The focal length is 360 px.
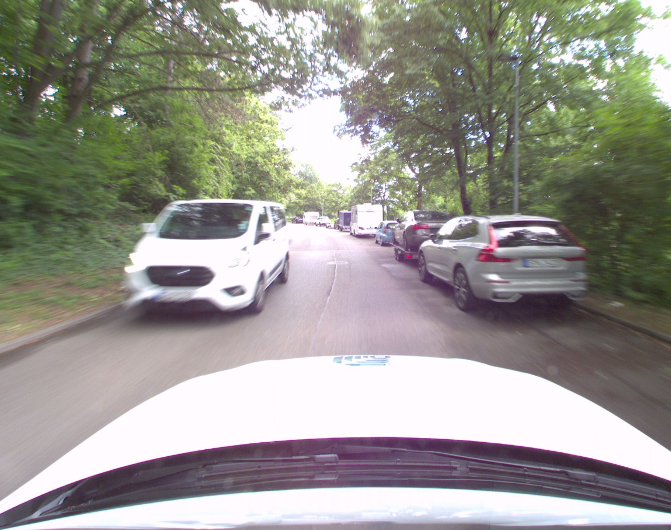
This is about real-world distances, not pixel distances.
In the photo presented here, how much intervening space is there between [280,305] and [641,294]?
608 centimetres

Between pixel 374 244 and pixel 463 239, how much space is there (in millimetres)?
16963

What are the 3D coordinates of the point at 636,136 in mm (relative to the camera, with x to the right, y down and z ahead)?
(4993, -2074, 5405)

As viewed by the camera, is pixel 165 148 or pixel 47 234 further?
pixel 165 148

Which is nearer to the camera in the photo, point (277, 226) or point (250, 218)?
point (277, 226)

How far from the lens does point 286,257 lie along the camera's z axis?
8.87m

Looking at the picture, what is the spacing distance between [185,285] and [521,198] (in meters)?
9.25

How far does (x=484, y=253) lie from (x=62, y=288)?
24.2 ft

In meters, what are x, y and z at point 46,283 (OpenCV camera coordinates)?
(-5.11, 0.28, 6.80)

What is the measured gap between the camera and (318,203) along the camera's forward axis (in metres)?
76.8

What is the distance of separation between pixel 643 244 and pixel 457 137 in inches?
318

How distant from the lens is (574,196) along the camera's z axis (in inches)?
259

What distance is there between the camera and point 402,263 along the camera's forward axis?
41.6ft

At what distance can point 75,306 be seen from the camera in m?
6.34

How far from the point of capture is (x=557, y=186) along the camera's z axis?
22.1 ft

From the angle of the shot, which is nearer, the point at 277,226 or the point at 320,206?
the point at 277,226

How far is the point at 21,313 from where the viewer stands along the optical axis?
562cm

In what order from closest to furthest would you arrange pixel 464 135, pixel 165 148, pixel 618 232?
pixel 618 232, pixel 464 135, pixel 165 148

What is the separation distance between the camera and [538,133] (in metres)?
11.9

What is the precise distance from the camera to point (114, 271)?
8.33 meters

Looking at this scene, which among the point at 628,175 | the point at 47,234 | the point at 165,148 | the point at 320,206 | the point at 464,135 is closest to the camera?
the point at 628,175

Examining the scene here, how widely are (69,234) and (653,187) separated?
11.5 m

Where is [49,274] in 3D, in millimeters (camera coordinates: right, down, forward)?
(-5294, 146, 7096)
